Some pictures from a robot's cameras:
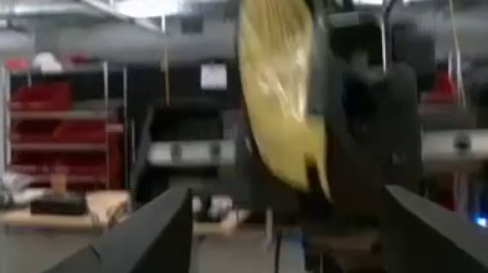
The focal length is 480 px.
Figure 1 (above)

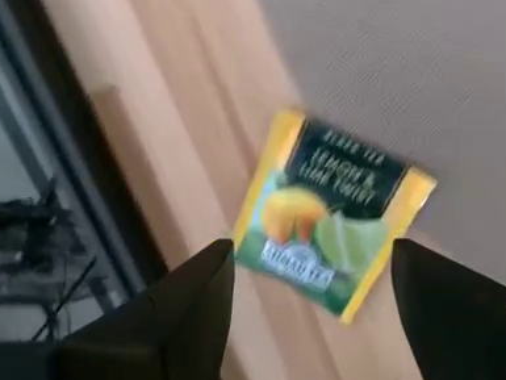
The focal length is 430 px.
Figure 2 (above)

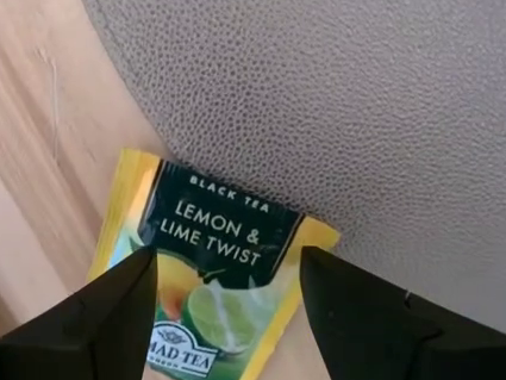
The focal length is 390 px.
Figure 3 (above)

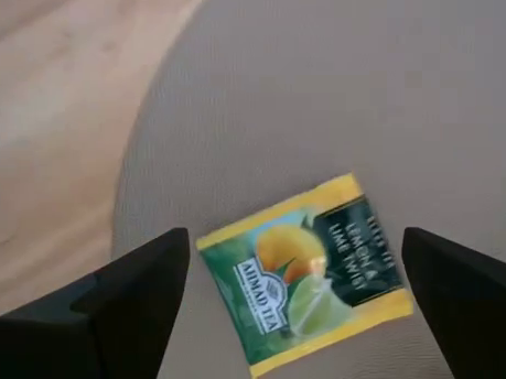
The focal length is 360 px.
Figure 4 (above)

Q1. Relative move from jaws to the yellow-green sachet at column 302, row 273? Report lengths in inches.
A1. 0.2 right, 1.3 down, 1.4 forward

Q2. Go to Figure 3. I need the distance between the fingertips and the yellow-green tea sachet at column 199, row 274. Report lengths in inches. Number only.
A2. 0.4

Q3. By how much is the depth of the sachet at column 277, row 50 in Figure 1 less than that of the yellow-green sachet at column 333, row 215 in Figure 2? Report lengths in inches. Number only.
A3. 1.8

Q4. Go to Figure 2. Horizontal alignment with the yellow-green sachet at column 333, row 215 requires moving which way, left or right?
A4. right

